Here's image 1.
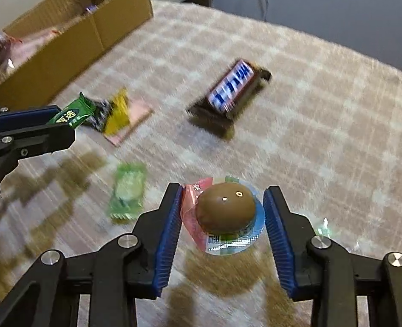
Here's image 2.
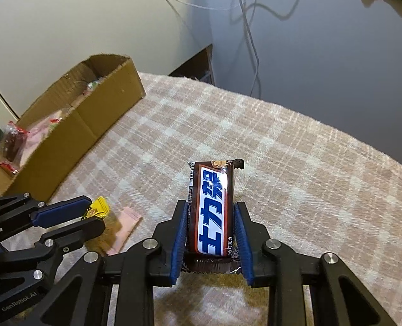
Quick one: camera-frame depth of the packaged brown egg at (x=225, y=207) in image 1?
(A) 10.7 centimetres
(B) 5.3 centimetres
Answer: (A) 10.7 centimetres
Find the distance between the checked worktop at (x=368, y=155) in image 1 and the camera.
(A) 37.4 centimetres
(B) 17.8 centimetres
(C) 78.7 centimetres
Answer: (B) 17.8 centimetres
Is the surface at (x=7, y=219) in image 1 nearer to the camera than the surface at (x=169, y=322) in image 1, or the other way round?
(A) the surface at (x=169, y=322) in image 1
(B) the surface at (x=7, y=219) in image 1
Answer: (A) the surface at (x=169, y=322) in image 1
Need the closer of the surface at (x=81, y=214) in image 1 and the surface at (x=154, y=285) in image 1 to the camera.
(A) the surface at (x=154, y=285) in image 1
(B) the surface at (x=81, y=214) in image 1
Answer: (A) the surface at (x=154, y=285) in image 1
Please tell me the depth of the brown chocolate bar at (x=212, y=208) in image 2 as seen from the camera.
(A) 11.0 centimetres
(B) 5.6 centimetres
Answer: (A) 11.0 centimetres
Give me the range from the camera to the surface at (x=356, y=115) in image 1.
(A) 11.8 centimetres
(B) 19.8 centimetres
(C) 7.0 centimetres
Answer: (B) 19.8 centimetres
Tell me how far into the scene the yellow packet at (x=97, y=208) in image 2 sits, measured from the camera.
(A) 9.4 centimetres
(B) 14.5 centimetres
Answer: (B) 14.5 centimetres
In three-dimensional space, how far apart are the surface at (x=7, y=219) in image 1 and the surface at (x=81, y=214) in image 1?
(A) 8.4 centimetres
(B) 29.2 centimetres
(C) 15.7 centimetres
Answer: (A) 8.4 centimetres
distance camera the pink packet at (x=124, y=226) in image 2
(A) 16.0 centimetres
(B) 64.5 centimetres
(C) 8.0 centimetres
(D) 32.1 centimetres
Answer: (A) 16.0 centimetres
